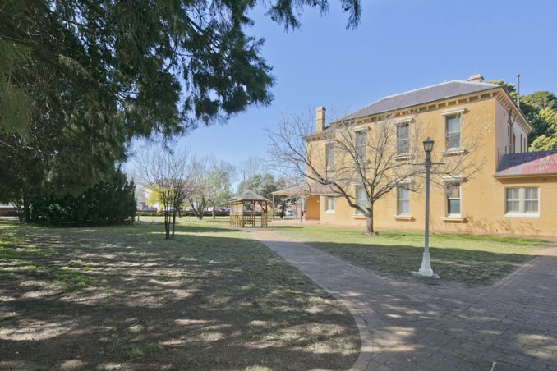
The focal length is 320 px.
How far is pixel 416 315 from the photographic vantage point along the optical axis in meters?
5.02

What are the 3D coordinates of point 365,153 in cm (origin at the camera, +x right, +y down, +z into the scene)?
(505, -186, 1920)

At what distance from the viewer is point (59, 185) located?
32.5 feet

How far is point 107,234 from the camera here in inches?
643

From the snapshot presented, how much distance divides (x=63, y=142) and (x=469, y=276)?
10374 mm

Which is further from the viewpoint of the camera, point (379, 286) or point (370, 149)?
point (370, 149)

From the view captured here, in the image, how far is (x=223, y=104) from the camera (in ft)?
17.2

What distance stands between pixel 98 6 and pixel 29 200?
2271cm

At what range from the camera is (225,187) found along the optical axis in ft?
163

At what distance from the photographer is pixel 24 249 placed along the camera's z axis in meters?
10.2

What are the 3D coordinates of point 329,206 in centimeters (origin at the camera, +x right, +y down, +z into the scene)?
(440, 181, 2827)

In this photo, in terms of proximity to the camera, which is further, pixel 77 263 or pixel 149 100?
pixel 77 263

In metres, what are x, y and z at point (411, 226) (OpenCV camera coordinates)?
(8.95, 2.75, 22.35)

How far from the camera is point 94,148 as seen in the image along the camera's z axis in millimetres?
8053

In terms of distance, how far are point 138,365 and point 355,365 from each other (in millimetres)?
2175

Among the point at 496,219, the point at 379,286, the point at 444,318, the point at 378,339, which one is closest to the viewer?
the point at 378,339

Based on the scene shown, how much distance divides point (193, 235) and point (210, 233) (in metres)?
1.50

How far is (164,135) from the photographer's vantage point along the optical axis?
6.49m

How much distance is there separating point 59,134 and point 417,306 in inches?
330

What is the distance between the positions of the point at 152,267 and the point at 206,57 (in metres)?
5.45

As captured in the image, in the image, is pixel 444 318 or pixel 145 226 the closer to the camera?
pixel 444 318

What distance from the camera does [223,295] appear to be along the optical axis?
5.65 m

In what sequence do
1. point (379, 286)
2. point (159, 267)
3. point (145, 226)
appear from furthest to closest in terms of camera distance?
point (145, 226), point (159, 267), point (379, 286)
